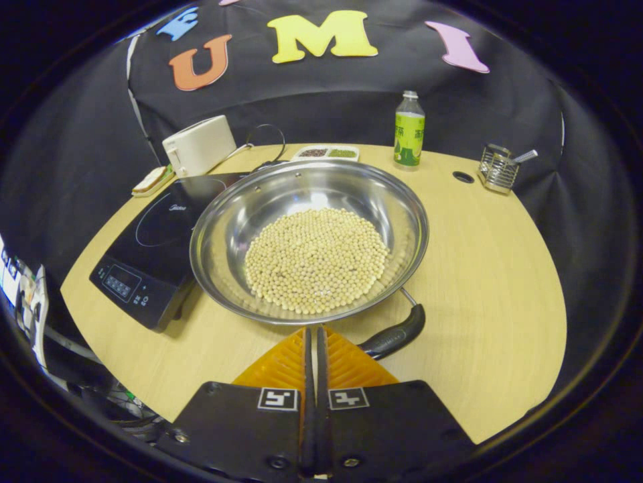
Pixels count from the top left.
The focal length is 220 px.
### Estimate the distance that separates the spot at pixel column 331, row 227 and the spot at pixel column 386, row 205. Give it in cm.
8.3

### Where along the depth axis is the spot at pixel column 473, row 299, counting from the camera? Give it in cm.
21.6

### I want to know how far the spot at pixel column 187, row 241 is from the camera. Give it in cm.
27.5

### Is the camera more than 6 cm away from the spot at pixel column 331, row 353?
Yes

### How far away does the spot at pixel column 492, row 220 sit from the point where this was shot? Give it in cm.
30.5

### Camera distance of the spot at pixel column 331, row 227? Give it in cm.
30.1

